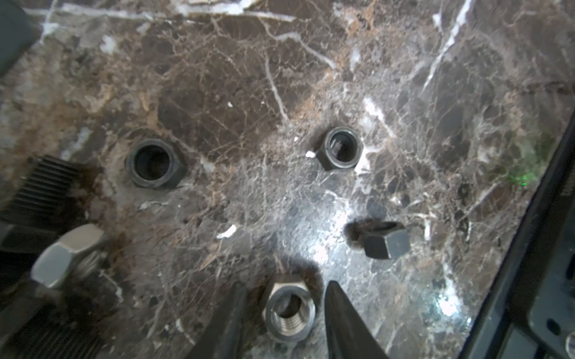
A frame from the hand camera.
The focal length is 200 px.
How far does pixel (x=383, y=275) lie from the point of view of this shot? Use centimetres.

That's 11.2 centimetres.

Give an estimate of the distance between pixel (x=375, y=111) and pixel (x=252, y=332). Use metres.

0.130 metres

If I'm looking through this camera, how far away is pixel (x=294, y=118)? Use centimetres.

11.1 centimetres or so.

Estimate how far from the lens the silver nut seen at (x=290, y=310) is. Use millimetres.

102 millimetres.

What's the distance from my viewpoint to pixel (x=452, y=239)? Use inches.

Somewhere near 4.7 inches.

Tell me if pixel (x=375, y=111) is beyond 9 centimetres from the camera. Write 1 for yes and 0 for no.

1

